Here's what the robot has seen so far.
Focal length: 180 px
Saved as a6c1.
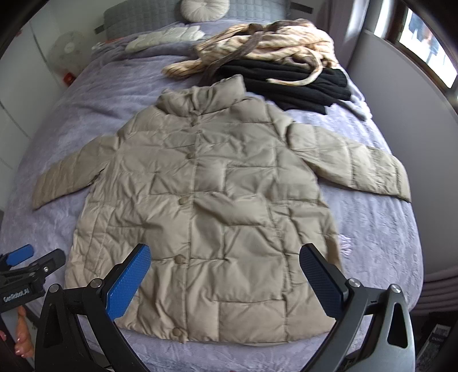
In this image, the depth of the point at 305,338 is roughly 19.6 cm.
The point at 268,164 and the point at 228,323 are 30.4 cm apart.
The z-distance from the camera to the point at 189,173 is 34.9 cm.
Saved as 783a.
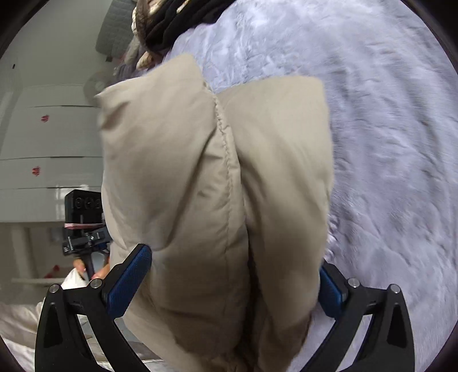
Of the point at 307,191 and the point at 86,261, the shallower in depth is the point at 307,191.
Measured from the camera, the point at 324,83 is 12.6 cm away.
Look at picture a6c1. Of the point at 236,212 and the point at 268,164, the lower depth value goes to the point at 236,212.
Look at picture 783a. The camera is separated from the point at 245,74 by 19.8 cm.
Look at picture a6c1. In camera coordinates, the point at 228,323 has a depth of 21.9 cm.
